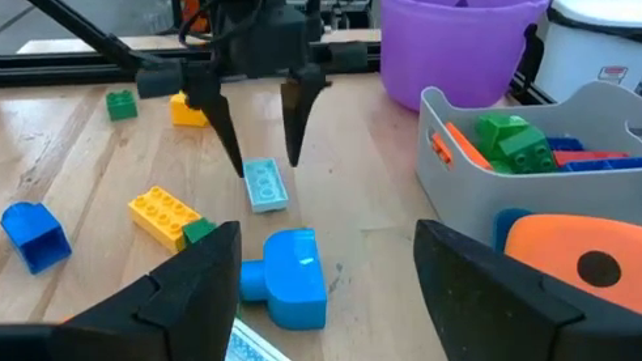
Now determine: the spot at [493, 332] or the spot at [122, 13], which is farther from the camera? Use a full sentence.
Of the spot at [493, 332] and the spot at [122, 13], the camera is farther from the spot at [122, 13].
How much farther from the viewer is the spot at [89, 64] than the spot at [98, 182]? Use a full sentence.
Compared with the spot at [98, 182], the spot at [89, 64] is farther from the lens by 6.5 inches.
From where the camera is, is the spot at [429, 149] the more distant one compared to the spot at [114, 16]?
no
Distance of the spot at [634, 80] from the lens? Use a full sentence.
The spot at [634, 80] has a depth from the camera of 71.6 inches.
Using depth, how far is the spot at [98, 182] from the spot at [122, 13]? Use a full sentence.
The distance from the spot at [98, 182] to the spot at [122, 13] is 121.2 inches.
